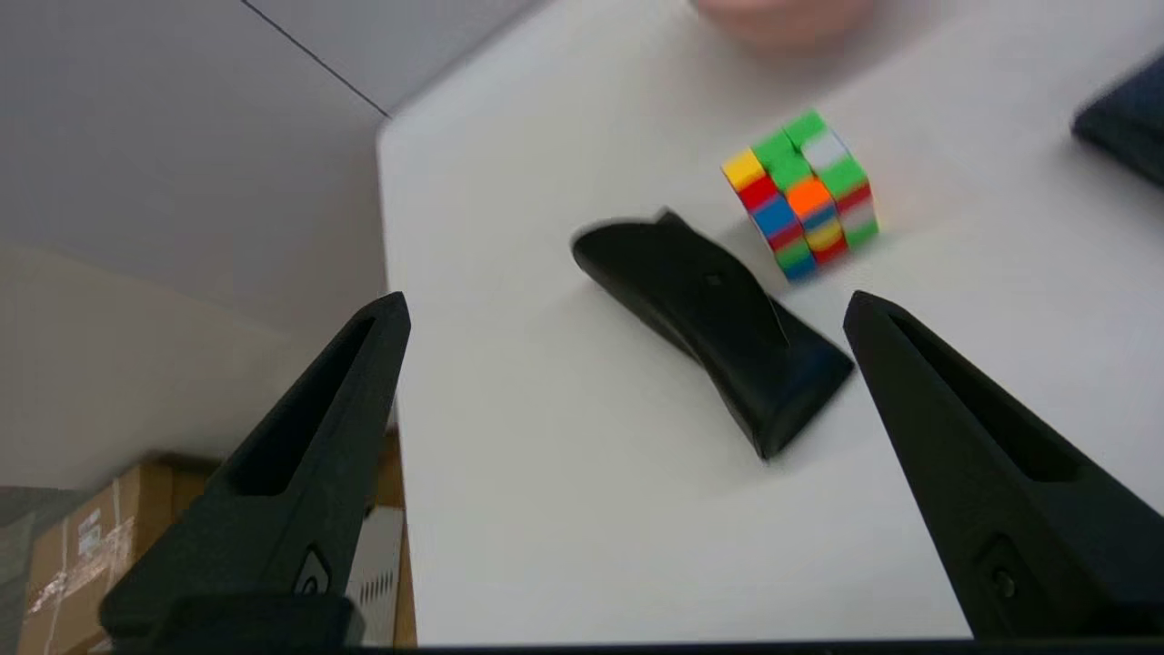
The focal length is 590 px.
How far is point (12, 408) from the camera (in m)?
0.98
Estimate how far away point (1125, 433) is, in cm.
24.0
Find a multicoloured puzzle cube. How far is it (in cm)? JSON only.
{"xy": [797, 178], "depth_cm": 29.1}
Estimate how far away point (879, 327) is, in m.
0.11
